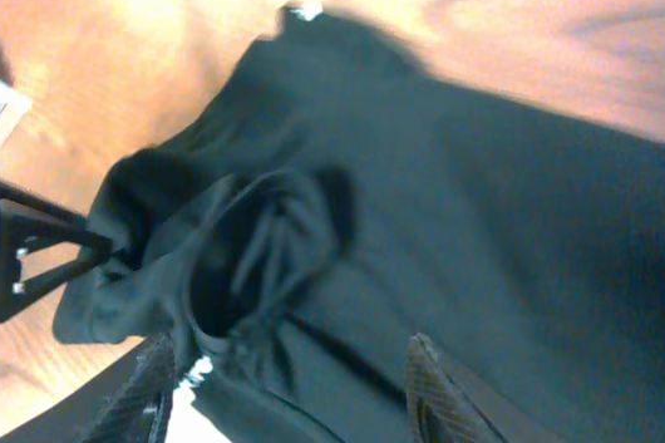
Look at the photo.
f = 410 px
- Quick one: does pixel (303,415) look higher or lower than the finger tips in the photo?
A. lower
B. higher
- A. lower
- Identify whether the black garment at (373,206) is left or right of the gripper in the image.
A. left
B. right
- B. right
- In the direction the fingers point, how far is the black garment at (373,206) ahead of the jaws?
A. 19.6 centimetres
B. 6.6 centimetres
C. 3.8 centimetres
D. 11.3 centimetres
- A. 19.6 centimetres
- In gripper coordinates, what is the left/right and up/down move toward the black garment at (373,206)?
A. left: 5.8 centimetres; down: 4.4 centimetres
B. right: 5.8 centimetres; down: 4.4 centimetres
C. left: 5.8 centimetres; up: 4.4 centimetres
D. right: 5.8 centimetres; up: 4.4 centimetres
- B. right: 5.8 centimetres; down: 4.4 centimetres
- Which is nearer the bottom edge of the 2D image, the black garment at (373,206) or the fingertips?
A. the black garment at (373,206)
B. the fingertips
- B. the fingertips
